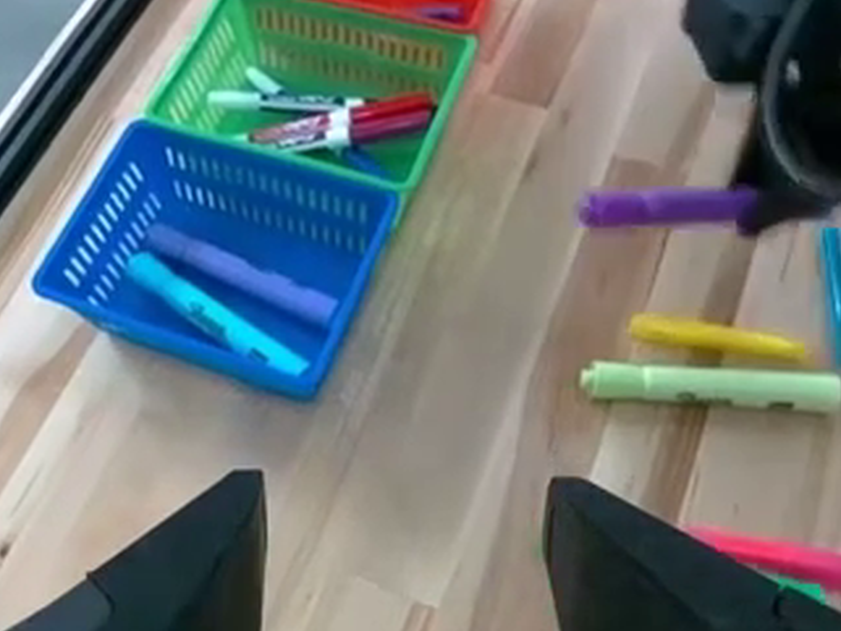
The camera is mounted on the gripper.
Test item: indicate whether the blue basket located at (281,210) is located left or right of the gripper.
left
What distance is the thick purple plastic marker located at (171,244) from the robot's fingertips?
around 381 millimeters
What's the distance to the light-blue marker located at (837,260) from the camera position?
around 445 millimeters
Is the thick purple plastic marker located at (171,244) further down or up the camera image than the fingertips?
up
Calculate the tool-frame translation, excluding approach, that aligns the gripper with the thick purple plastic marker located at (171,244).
left 106 millimeters / down 38 millimeters
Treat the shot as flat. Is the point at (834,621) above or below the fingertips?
below
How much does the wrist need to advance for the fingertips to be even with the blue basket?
around 368 millimeters
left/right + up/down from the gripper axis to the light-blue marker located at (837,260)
right 249 millimeters / down 42 millimeters
